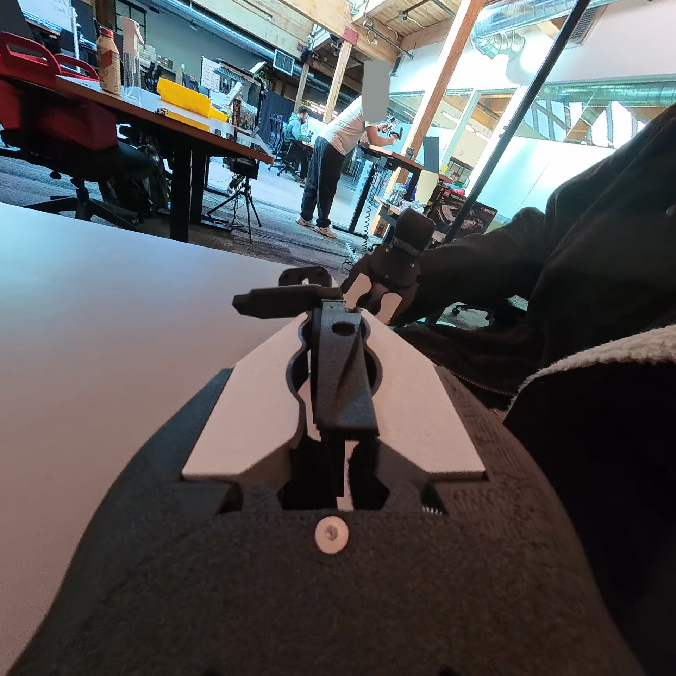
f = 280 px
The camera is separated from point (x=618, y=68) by 277.3 centimeters.
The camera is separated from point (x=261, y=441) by 7.0 centimeters.
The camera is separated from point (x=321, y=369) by 8.9 centimeters.
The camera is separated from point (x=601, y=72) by 289.3 centimeters.
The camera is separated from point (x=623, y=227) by 30.1 centimeters.
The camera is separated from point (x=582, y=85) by 312.7 centimeters.
